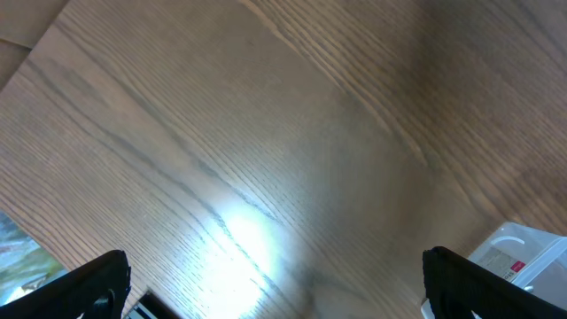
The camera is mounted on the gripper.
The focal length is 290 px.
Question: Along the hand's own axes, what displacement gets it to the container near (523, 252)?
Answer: 9.8 in right, 5.8 in down, 6.1 in forward

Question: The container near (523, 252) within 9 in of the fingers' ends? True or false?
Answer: False

